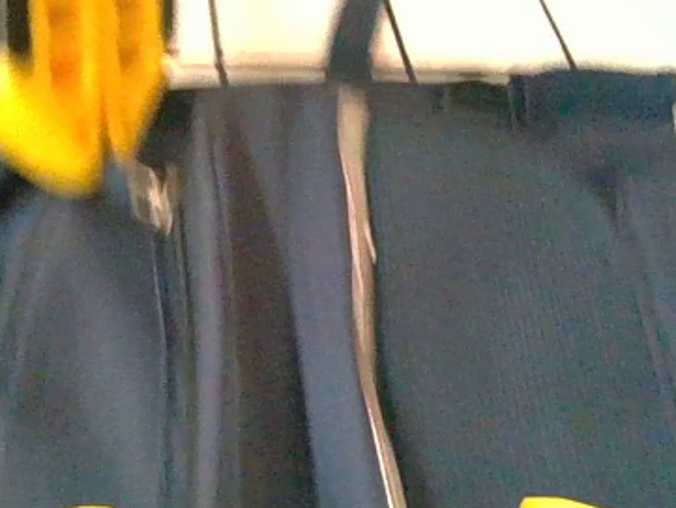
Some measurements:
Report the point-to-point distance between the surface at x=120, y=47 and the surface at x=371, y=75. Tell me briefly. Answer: About 21.6 cm apart.
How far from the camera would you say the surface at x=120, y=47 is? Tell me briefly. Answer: That's 18.3 cm.
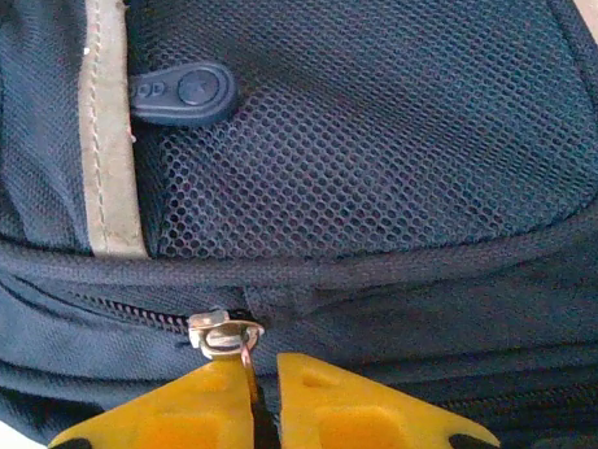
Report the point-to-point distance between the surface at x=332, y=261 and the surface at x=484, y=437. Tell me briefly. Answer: About 5.0 cm apart.
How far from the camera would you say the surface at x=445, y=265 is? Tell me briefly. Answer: That's 11.2 cm.
